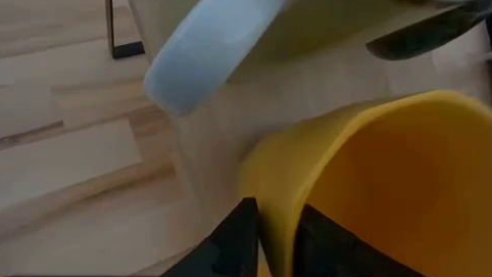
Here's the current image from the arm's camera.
How far are the pincers' tips from the handle at [214, 37]? (Unit: centimetres)
=> Approximately 6 cm.
